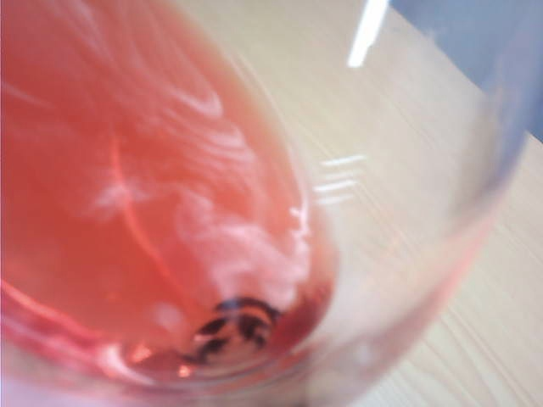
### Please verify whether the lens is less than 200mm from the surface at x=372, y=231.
Nope

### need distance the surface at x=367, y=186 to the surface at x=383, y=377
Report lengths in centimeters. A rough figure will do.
15

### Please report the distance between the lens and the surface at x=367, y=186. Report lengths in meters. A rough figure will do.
0.33

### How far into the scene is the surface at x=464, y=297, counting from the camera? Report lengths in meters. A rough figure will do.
0.29

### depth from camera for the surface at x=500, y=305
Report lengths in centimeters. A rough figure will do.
29

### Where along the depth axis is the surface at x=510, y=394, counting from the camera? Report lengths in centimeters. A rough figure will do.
25

